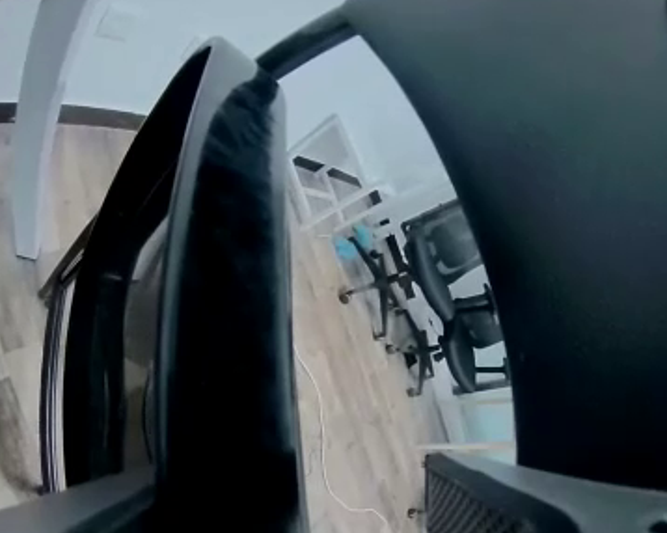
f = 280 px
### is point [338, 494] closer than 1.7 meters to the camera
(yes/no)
Yes.

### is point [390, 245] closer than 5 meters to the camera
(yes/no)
Yes.

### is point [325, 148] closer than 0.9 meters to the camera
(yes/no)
No.

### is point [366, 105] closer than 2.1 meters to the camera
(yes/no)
Yes.

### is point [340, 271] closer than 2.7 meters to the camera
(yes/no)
Yes.

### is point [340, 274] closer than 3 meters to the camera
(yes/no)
Yes.

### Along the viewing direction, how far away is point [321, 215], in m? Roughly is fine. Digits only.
1.4

